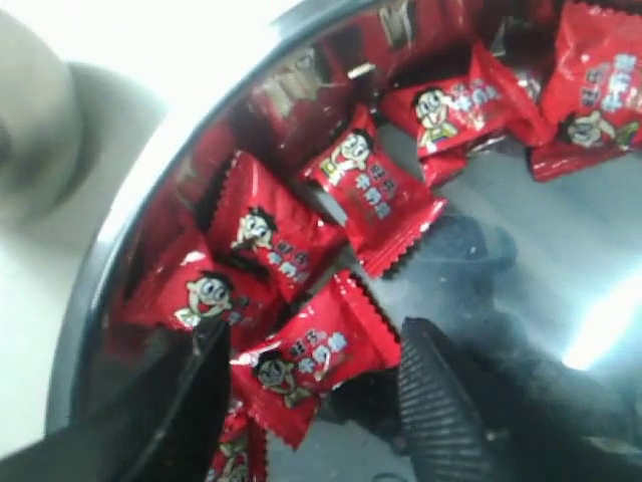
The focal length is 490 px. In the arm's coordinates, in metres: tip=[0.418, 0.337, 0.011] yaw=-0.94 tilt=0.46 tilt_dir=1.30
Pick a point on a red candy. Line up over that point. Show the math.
Red candy: at (337, 340)
Spot straight below the gripper: (328, 342)
Offset right in the image ≈ 0.002 m
Offset up in the image ≈ 0.001 m
Image right, in the arm's axes = (cos(yaw), sin(yaw)) = (cos(-0.94), sin(-0.94)) = (0.590, -0.808)
Image up, in the arm's axes = (-sin(yaw), cos(yaw)) = (0.808, 0.590)
Move = offset right × image right + offset up × image up = 0.002 × (0.590, -0.808) + 0.001 × (0.808, 0.590) = (0.002, -0.001) m
New position = tip + move = (0.418, 0.337) + (0.002, -0.001) = (0.420, 0.336) m
Distance to move = √(0.002² + (-0.001)²) = 0.002 m
Lined up already (within 0.02 m)? 0.002 < 0.02, so yes
